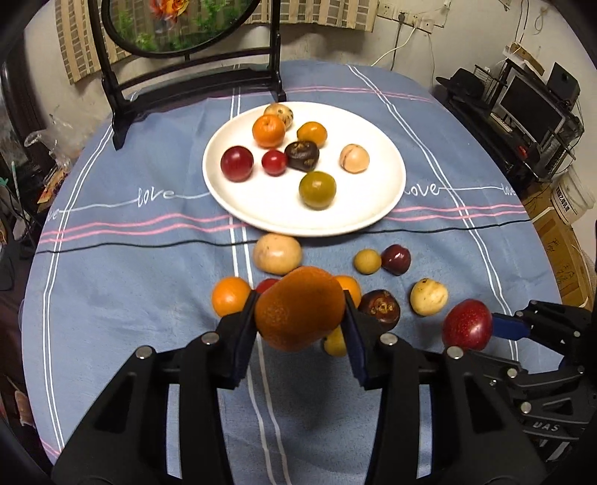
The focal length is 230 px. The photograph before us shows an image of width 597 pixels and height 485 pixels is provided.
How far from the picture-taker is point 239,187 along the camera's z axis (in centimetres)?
26.2

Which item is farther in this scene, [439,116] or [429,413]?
[439,116]

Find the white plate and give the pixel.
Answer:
[373, 208]

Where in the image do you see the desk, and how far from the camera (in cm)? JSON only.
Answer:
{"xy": [111, 298], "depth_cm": 18.4}

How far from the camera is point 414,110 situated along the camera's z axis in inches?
15.49

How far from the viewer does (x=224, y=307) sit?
0.174 meters

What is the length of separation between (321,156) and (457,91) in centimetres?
110.5

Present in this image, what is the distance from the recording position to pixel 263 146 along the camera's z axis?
29.4cm

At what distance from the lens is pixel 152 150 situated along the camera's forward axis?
30.3 cm

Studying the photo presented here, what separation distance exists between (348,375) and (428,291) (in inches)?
4.19

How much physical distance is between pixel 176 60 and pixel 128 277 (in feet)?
3.446

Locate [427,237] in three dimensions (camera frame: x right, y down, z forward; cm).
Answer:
(15.7, 0.1, 24.7)

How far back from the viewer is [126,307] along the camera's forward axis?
0.600 ft

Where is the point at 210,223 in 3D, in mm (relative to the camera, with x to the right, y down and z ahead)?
(-99, -15, 244)

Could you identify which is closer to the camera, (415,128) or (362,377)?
(362,377)

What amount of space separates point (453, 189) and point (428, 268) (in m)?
0.155

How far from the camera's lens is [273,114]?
0.281 meters

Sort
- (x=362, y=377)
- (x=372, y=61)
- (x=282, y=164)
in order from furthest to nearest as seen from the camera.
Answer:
(x=372, y=61)
(x=282, y=164)
(x=362, y=377)

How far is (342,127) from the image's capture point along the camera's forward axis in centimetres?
32.4

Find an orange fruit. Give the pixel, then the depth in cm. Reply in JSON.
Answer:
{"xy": [300, 307], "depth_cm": 8.9}
